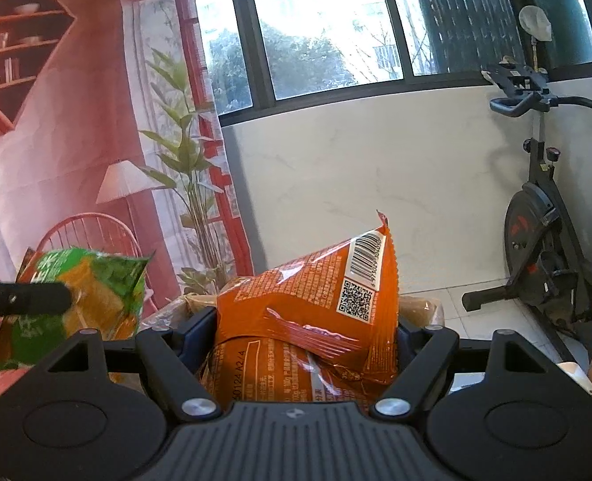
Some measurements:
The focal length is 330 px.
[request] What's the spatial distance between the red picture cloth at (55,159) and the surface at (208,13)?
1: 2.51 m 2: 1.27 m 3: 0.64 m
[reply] 2
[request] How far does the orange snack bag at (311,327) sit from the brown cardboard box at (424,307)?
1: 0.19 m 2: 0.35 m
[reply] 1
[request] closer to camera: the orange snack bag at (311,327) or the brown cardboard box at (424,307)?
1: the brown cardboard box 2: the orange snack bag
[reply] 2
